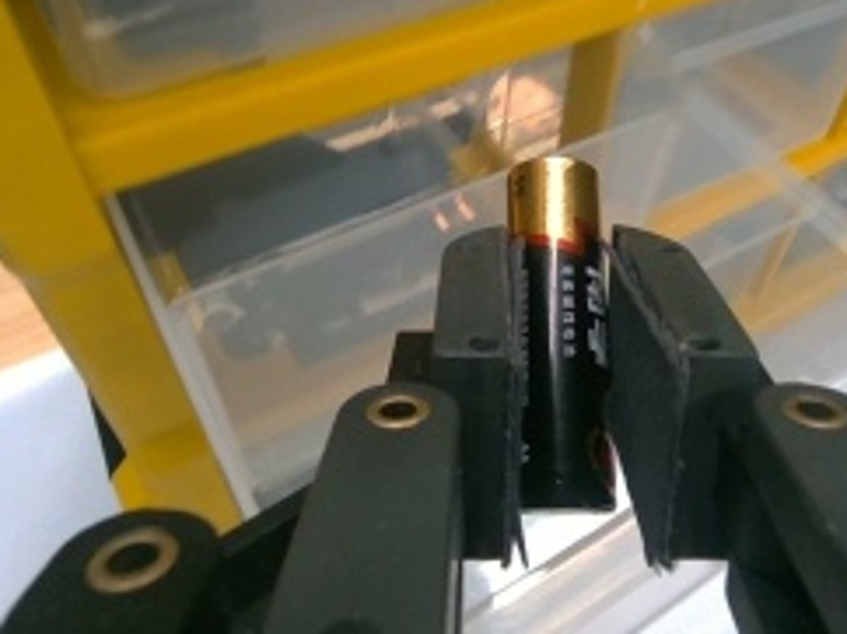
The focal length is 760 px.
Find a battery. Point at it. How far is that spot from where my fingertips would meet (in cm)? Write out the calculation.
Where the fingertips would meet: pixel (544, 299), depth ≈ 11.4 cm
Battery: pixel (554, 338), depth ≈ 9.3 cm
Forward = object depth − fingertip depth = 9.3 − 11.4 = -2.1 cm
Right of the fingertips ≈ -0.1 cm
Down from the fingertips ≈ 0.3 cm
Total distance = √(forward² + right² + down²) = √((-2.1)² + (-0.1)² + 0.3²) = 2.1 cm
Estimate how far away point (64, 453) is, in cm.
31.3
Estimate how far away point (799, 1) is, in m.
0.202
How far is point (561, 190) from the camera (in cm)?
9.6
